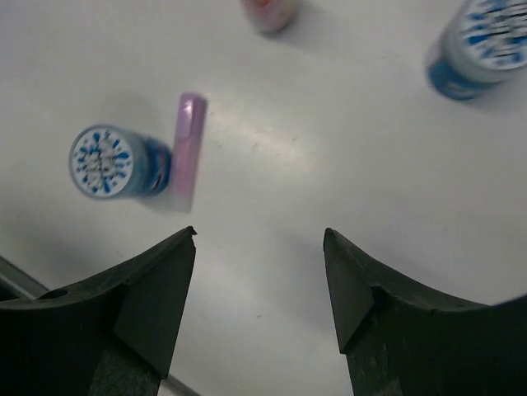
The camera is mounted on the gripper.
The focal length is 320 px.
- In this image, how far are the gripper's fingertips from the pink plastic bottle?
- About 0.215 m.
